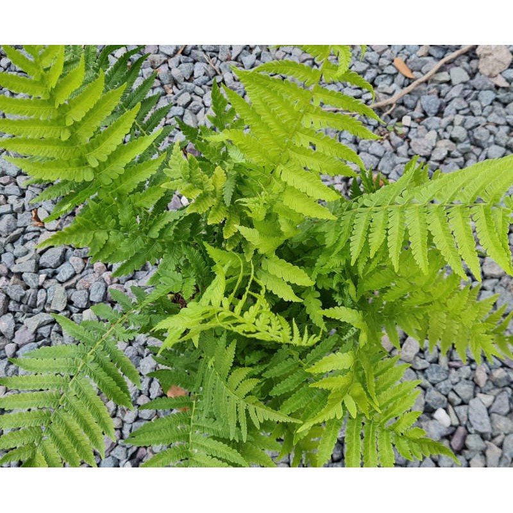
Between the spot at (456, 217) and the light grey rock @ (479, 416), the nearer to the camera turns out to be the spot at (456, 217).
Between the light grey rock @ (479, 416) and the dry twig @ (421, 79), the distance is 29.6 centimeters.
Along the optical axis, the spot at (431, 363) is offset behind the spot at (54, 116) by 19.9 centimeters.
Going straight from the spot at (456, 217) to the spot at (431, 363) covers 22.0 centimeters.
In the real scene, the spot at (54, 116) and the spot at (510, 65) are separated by 43.4 centimeters, point to point.
